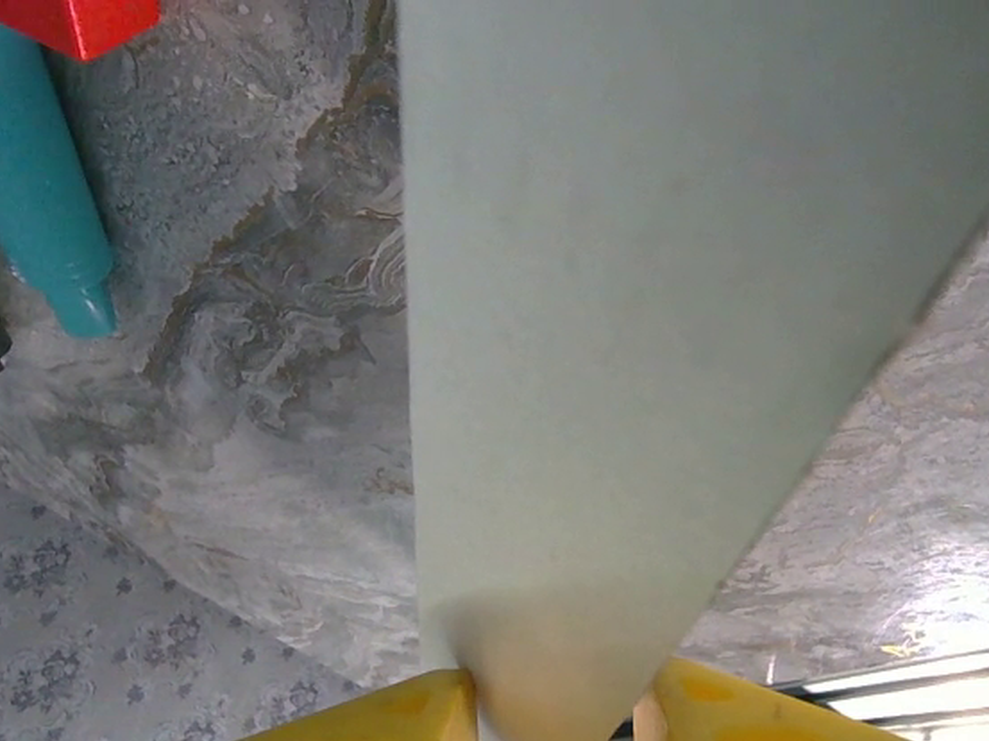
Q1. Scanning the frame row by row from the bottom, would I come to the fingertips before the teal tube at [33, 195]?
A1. yes

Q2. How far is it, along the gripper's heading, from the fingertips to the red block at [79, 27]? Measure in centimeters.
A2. around 11.9 cm

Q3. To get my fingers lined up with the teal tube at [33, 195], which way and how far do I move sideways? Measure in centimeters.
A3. left 16.4 cm

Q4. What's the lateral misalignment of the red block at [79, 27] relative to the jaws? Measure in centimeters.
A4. left 11.1 cm

